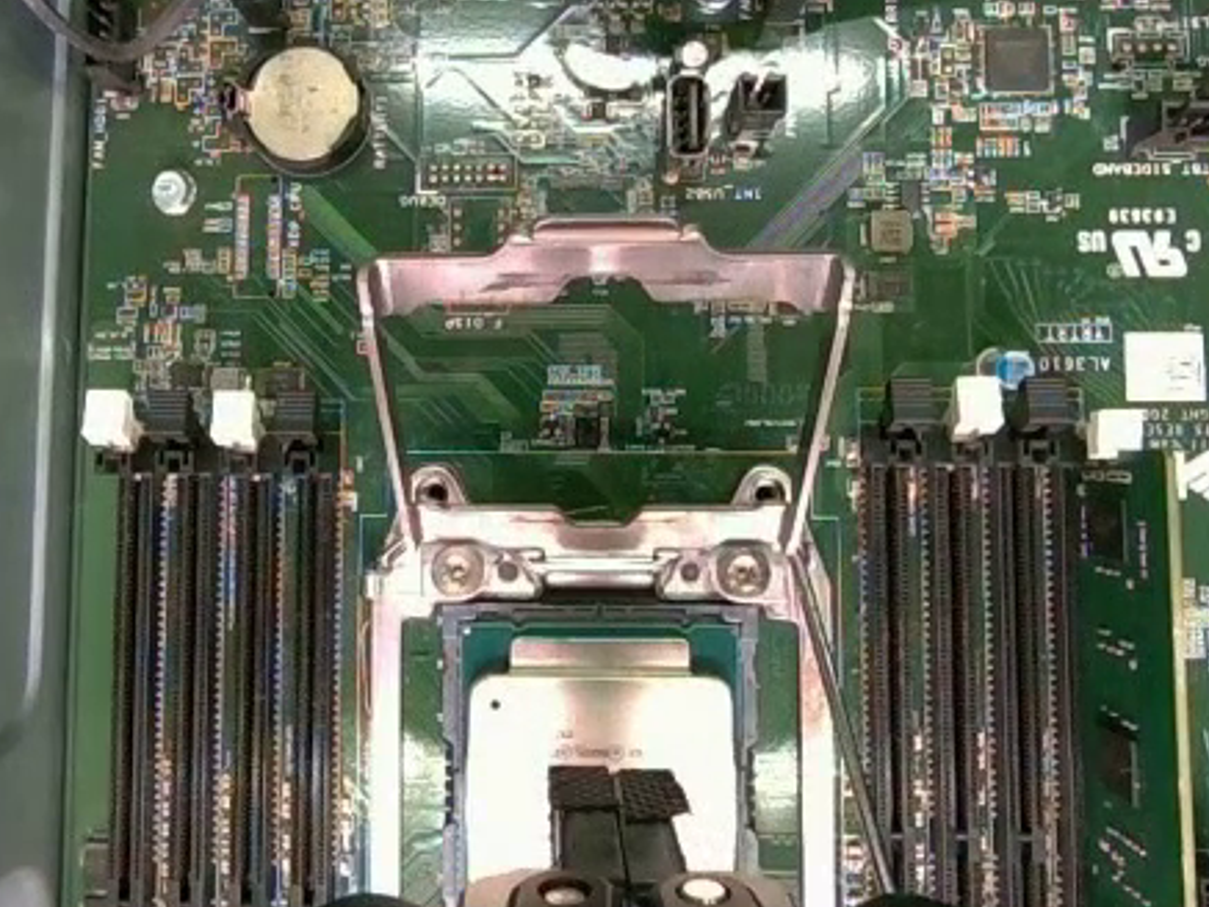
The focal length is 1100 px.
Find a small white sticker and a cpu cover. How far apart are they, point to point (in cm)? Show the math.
Small white sticker: at (1163, 366), depth: about 18.1 cm
Cpu cover: at (601, 253), depth: about 17.8 cm
Difference in the image plane: about 9.6 cm
Depth difference = 18.1 - 17.8 = 0.3 cm
Distance = sqrt(difference in the image plane^2 + depth difference^2) = sqrt(9.6^2 + 0.3^2) = 9.6 cm
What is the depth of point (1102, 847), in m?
0.164
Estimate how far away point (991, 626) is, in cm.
17.6
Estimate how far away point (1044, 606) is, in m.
0.175
